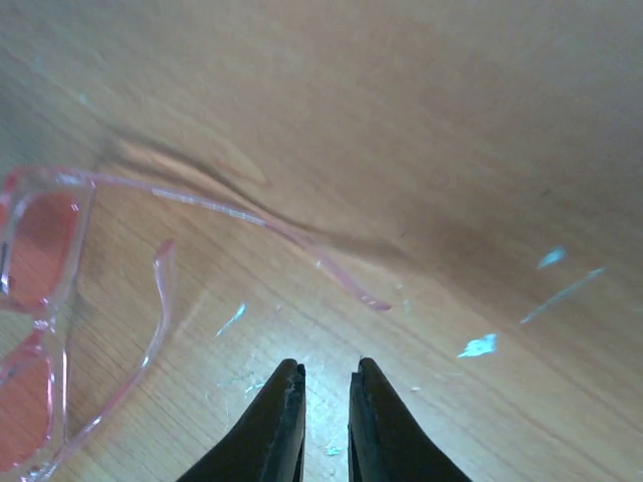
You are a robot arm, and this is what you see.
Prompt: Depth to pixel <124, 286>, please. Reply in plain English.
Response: The camera is 18.5 cm from pixel <124, 286>.

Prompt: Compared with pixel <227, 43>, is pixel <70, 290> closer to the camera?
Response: Nope.

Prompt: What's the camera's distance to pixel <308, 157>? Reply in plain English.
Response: Close to 15.4 cm.

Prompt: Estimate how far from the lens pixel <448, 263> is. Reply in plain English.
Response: That's 13.9 cm.

